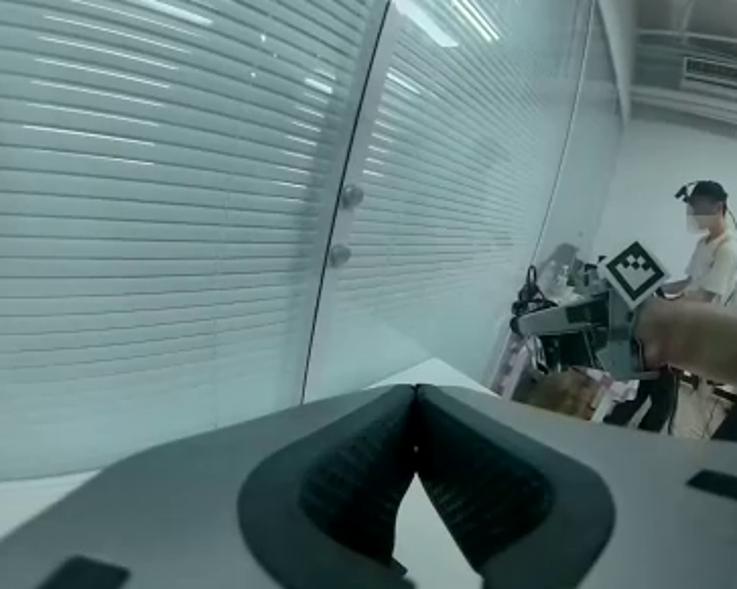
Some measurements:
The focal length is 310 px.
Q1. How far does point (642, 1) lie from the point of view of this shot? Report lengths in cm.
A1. roughly 140 centimeters

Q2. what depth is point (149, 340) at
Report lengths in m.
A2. roughly 0.43 meters

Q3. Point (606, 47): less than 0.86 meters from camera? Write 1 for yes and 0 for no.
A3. 0

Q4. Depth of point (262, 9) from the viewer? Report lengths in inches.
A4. roughly 12 inches

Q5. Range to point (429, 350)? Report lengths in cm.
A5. roughly 105 centimeters

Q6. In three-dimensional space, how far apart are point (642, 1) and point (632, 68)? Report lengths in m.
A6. roughly 0.74 meters

